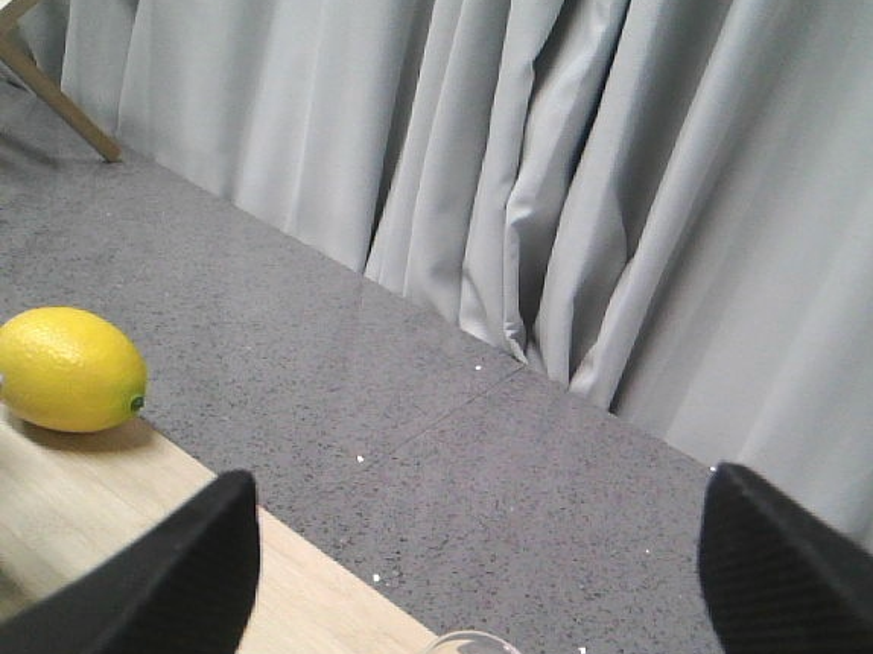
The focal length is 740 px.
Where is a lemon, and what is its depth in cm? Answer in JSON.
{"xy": [72, 371], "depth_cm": 39.1}
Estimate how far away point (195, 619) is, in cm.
8.9
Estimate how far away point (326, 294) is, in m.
0.710
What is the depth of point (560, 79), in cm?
59.5
